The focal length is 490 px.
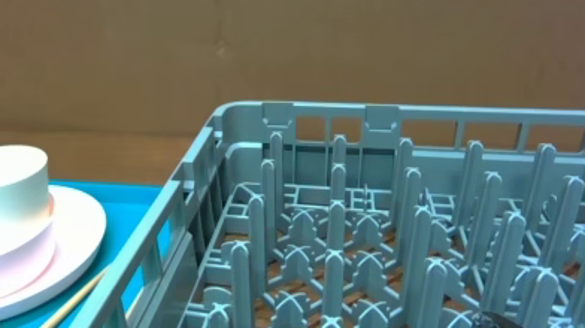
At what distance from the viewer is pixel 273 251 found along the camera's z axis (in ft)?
1.302

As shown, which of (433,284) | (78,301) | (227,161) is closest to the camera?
(433,284)

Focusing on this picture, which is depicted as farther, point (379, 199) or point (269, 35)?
point (269, 35)

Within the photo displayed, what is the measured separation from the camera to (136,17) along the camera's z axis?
22.71 inches

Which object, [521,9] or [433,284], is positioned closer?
[433,284]

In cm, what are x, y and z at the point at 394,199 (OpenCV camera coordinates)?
(8.8, 3.1, 44.1)

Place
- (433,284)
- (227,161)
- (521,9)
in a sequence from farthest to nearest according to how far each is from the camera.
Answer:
(521,9)
(227,161)
(433,284)

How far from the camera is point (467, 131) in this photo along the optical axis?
0.530m

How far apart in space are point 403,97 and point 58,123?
0.468 meters

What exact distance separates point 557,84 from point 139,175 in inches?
18.59

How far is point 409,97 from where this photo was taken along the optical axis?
584 millimetres

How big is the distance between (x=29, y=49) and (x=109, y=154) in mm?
188

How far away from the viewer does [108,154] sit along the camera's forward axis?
0.594 meters

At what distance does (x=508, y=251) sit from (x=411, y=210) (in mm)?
80

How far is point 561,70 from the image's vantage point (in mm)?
553

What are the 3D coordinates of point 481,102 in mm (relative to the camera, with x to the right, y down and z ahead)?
(211, -70, 578)

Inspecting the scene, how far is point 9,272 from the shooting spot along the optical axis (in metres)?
0.325

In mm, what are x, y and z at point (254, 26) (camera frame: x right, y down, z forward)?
(-46, -163, 567)

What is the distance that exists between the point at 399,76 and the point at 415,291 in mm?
306

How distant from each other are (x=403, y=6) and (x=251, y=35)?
0.565 ft

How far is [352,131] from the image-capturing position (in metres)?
0.488

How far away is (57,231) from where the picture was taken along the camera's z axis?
39.0 cm

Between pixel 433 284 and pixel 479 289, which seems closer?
pixel 433 284
